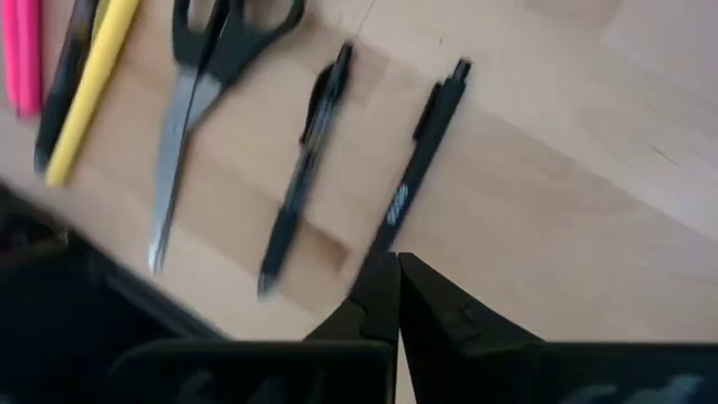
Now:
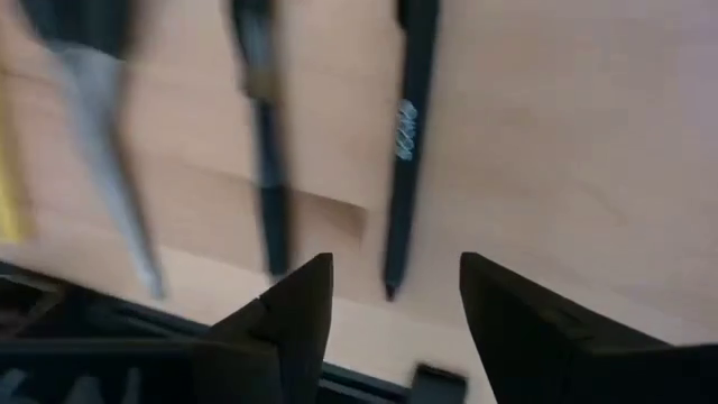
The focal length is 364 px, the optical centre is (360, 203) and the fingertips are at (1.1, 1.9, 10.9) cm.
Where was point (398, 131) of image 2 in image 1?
[393, 203]
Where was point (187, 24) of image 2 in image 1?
[280, 86]
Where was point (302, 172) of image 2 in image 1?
[314, 208]
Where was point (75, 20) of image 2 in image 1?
[209, 56]
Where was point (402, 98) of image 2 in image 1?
[401, 182]
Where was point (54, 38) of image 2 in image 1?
[183, 61]
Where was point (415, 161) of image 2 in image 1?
[396, 227]
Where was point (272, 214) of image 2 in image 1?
[282, 230]
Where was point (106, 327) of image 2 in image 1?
[94, 283]
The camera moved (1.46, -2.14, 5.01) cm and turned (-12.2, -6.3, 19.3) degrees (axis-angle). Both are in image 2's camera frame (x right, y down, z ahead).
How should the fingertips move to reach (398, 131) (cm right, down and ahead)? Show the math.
Match in image 1: (393, 203)
Lens distortion: small
Without the rotation = (393, 203) rotated by (12.2, 6.3, -19.3) degrees = (419, 107)
Shift in y = 107 - 131 = -24 px
Pixels from centre = 107 - 203 = -96 px
Depth = (focal length · move down - pixels from centre · move ahead) / shift = (364 · (-2.14) - (-96) · 5.01) / (-24) = (-778.96 - (-480.96)) / (-24) = -298 / (-24) = 12.4 cm
Right of the camera = (x - centre x) · depth / focal length = (398 - 360) · 12.4 / 364 = 1.3 cm
Down from the camera = (y - centre y) · depth / focal length = (131 - 203) · 12.4 / 364 = -2.5 cm
Offset = (right, down, depth) - fingertips = (1.3, -2.5, 12.4) - (1.1, 1.9, 10.9) = (0.2, -4.4, 1.5) cm
Between the fingers? no
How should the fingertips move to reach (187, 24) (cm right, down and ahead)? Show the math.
Match in image 1: (280, 86)
Lens distortion: small
Without the rotation = (280, 86) rotated by (12.2, 6.3, -19.3) degrees = (266, 28)
Shift in x = 266 - 187 = 79 px
Pixels from centre = 266 - 360 = -94 px
Depth = (focal length · move right - pixels from centre · move ahead) / shift = (364 · 1.46 - (-94) · 5.01) / 79 = (531.44 - (-470.94)) / 79 = 1002.38 / 79 = 12.7 cm
Right of the camera = (x - centre x) · depth / focal length = (187 - 360) · 12.7 / 364 = -6.0 cm
Down from the camera = (y - centre y) · depth / focal length = (24 - 203) · 12.7 / 364 = -6.2 cm
Offset = (right, down, depth) - fingertips = (-6.0, -6.2, 12.7) - (1.1, 1.9, 10.9) = (-7.1, -8.1, 1.8) cm
Between the fingers? no
